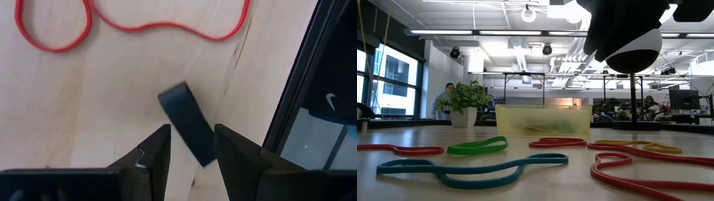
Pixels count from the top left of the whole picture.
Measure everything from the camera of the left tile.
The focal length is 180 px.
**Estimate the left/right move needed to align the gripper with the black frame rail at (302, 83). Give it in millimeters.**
79 mm right.

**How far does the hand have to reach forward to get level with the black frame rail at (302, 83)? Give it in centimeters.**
Roughly 3.1 cm ahead of the tips.

